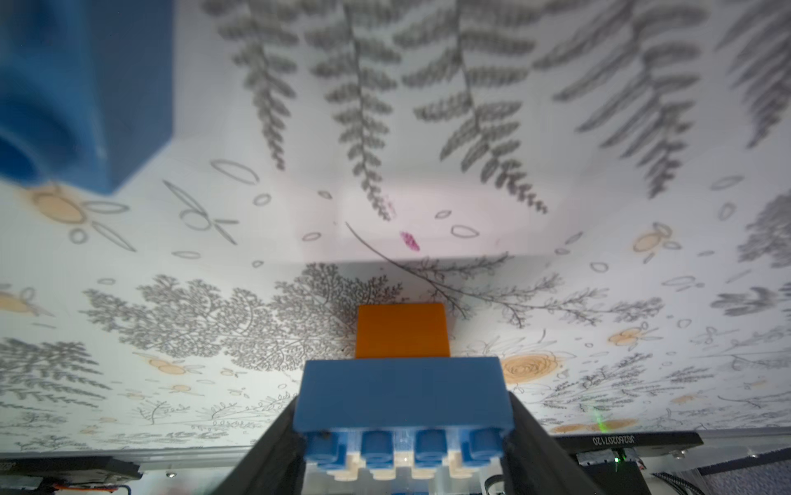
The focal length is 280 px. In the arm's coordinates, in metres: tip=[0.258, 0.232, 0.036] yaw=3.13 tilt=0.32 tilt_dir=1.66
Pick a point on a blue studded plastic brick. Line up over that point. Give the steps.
Blue studded plastic brick: at (402, 394)
Where the gripper would land: (401, 407)
Error right in the image ~ 0.000 m
Error up in the image ~ 0.019 m
Image right, in the arm's axes = (cos(yaw), sin(yaw)) = (cos(3.13), sin(3.13)) = (-1.000, 0.012)
Image up, in the arm's axes = (-sin(yaw), cos(yaw)) = (-0.012, -1.000)
Move = error right * image right + error up * image up = 0.000 * (-1.000, 0.012) + 0.019 * (-0.012, -1.000) = (0.000, -0.019) m
Target = tip + move = (0.258, 0.232) + (0.000, -0.019) = (0.258, 0.213) m
Length of the move = sqrt(0.000**2 + (-0.019)**2) = 0.019 m
Lined up before moving (within 0.02 m)? 0.019 < 0.02, so yes
